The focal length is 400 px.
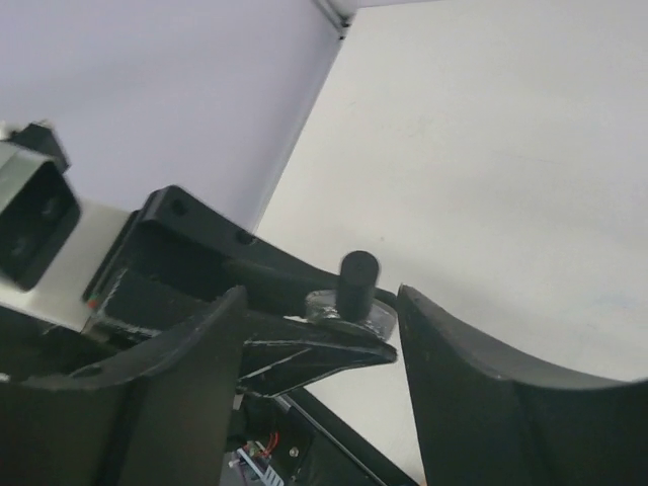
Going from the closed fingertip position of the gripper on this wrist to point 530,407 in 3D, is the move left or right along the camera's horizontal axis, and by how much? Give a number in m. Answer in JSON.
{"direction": "right", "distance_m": 0.029}

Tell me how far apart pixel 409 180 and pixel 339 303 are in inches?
19.62

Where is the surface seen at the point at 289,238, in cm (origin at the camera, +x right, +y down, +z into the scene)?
(-6.9, -1.9, 75.7)

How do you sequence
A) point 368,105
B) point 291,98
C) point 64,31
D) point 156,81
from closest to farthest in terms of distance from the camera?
point 64,31 < point 156,81 < point 368,105 < point 291,98

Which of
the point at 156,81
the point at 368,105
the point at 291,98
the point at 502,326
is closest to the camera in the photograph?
the point at 502,326

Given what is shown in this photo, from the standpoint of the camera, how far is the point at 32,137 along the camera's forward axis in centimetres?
14.2

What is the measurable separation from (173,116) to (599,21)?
0.659 metres

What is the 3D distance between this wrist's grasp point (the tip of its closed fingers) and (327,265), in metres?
0.534

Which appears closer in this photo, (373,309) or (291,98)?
(373,309)

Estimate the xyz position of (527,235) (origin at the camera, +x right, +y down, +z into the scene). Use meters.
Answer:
(0.257, -0.016, 0.500)

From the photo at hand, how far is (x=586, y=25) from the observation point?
52.6cm

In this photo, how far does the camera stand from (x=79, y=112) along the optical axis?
59.6 cm

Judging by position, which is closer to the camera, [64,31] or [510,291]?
[510,291]

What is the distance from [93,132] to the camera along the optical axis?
618 millimetres

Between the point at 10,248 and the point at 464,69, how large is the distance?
2.143 ft

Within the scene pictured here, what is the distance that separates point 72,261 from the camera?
16.1 cm

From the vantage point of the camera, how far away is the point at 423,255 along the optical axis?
0.578 m

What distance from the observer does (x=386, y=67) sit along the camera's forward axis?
0.722m

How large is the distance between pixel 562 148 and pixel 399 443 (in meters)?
0.441

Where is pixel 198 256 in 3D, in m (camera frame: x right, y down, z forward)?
(-0.058, 0.004, 0.181)

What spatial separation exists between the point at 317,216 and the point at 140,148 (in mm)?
328

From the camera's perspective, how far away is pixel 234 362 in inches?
4.96

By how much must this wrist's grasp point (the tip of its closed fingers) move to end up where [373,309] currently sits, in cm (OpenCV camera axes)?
(2.2, 0.9, 2.1)

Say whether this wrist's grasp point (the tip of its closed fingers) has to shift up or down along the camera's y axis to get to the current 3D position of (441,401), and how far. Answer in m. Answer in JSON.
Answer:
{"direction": "down", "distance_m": 0.018}

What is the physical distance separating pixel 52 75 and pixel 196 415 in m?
0.657

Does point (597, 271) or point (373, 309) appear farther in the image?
point (597, 271)

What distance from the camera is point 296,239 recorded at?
74.5 cm
